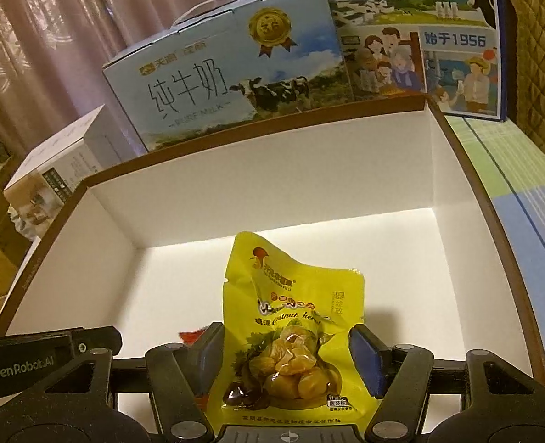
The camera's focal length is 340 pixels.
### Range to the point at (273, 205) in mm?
That's 325 mm.

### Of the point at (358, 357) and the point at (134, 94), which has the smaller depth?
It looks like the point at (358, 357) is nearer.

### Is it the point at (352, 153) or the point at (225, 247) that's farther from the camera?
The point at (225, 247) is farther.

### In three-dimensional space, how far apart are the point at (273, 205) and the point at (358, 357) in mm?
About 223 mm, straight-line.

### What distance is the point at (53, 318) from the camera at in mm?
It's 262 mm away.

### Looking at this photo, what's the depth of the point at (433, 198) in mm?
About 289 mm.

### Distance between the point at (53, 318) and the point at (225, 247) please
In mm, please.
Estimated: 189 mm.

